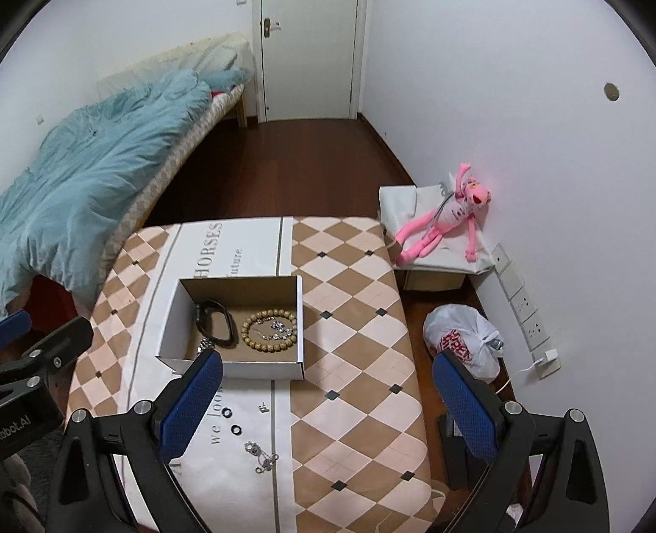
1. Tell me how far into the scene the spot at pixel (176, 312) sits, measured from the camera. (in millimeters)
313
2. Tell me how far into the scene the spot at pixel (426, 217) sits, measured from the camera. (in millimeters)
906
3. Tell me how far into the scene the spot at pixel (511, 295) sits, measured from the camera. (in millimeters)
668
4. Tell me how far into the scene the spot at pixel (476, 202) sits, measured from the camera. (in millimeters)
717
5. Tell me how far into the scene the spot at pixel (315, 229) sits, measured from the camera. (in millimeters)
504
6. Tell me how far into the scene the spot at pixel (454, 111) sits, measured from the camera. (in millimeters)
833
